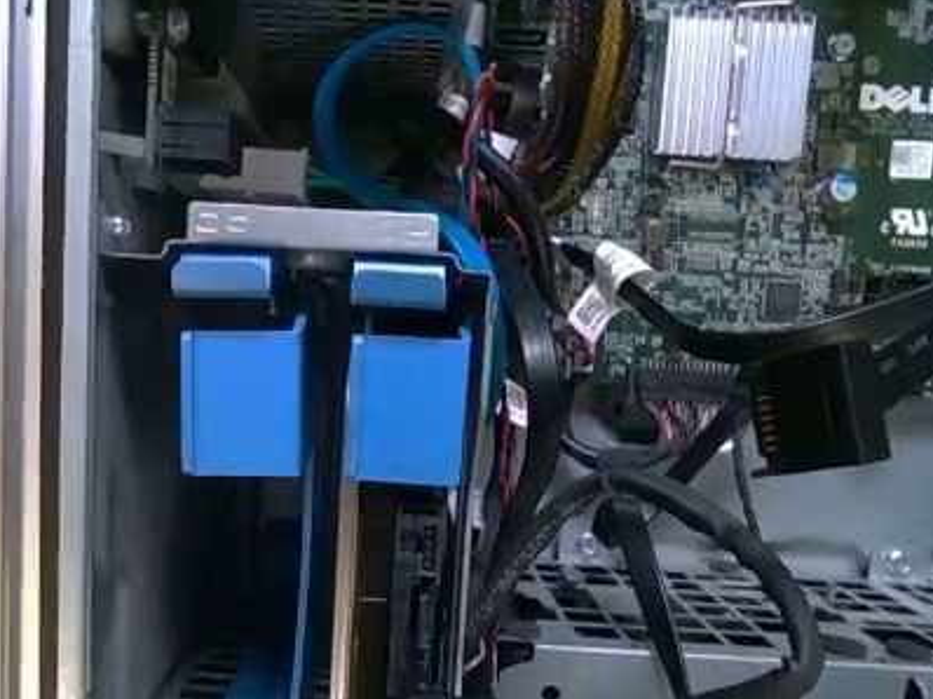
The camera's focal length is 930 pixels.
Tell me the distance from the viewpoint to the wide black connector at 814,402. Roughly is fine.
4 in
